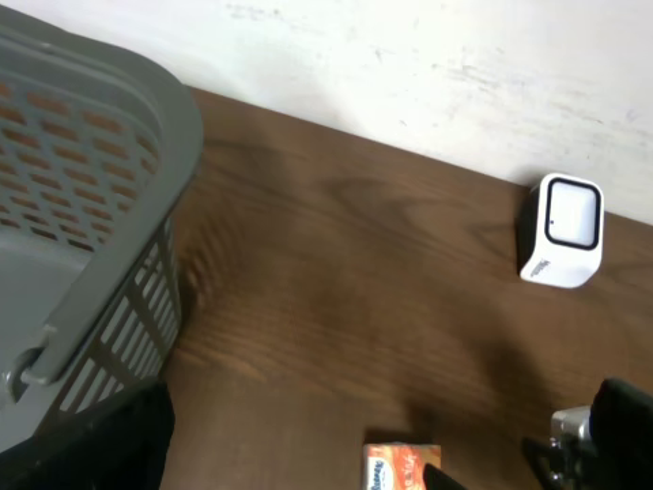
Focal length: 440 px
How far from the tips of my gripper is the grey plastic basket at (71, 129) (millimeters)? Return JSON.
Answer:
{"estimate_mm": 329}
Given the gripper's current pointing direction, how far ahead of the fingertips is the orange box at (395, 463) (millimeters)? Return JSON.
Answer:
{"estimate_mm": 205}
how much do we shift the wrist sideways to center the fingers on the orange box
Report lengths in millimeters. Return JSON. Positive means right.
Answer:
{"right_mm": 16}
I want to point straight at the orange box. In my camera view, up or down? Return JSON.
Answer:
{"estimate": "down"}
